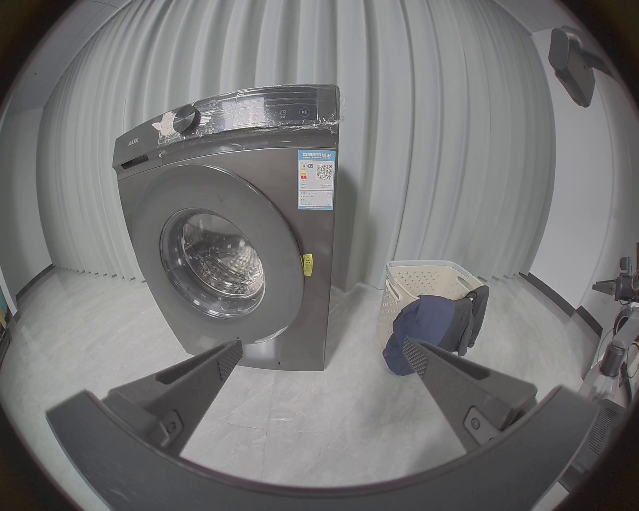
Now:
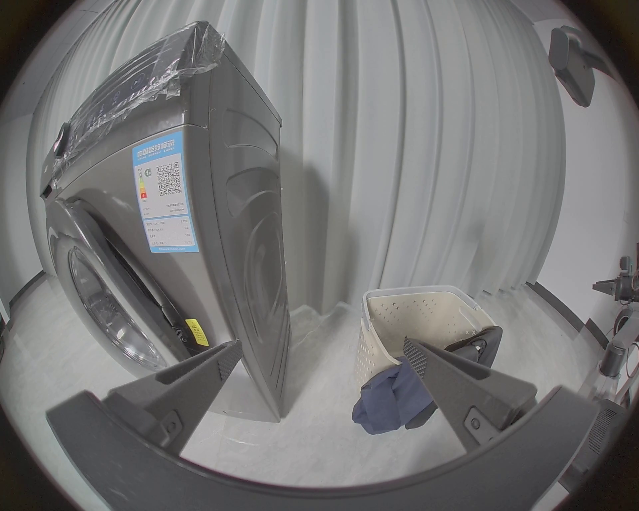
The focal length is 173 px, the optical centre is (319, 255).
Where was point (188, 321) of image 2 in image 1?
[305, 256]
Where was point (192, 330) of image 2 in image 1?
[305, 263]
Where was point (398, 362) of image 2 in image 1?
[418, 297]
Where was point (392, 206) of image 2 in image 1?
[403, 202]
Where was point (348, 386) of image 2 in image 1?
[373, 343]
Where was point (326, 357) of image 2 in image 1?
[353, 322]
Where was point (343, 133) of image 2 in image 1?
[368, 146]
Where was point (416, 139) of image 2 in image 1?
[421, 151]
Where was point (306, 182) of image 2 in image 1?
[338, 181]
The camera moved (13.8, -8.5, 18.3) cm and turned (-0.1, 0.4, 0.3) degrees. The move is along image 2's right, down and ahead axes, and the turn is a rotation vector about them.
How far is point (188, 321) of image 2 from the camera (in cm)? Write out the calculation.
In image 1: (305, 256)
Lens distortion: too large to triangulate
Depth ~ 18.7 cm
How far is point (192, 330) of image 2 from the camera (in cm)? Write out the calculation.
In image 1: (305, 263)
Lens distortion: too large to triangulate
Depth ~ 19.3 cm
